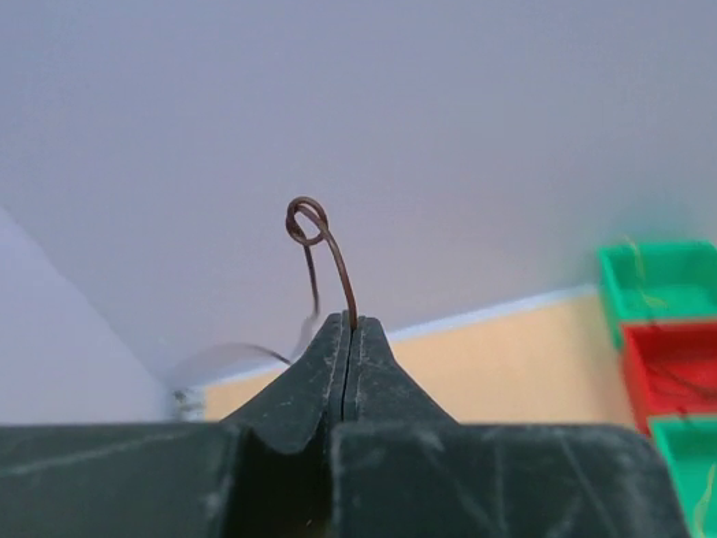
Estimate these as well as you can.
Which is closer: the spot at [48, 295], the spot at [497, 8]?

the spot at [497, 8]

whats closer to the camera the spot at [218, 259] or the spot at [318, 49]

the spot at [318, 49]

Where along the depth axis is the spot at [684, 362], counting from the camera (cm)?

about 64.2 cm

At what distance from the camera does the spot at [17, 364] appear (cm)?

about 46.8 cm

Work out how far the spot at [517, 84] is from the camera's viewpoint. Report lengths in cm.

about 49.6 cm

